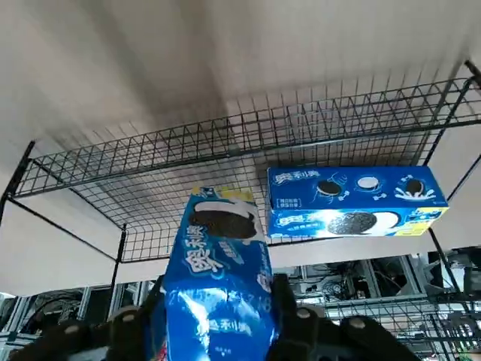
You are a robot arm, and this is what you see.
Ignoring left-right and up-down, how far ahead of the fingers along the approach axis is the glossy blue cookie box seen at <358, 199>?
13 cm
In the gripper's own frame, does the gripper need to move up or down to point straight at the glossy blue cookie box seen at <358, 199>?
up
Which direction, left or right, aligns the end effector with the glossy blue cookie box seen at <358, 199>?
right
